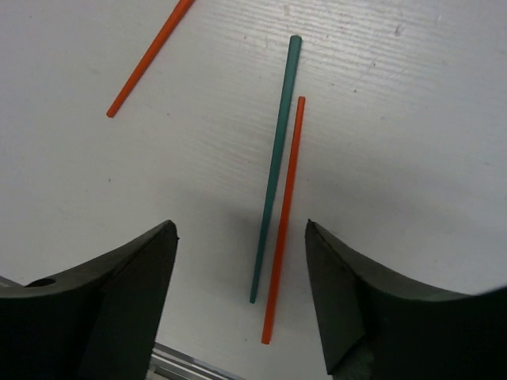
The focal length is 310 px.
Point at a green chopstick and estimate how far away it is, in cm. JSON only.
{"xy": [295, 45], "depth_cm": 18.3}
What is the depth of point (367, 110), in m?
0.188
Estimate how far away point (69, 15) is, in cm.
20.7
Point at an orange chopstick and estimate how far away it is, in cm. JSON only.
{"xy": [296, 138], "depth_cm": 19.9}
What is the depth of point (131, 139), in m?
0.224
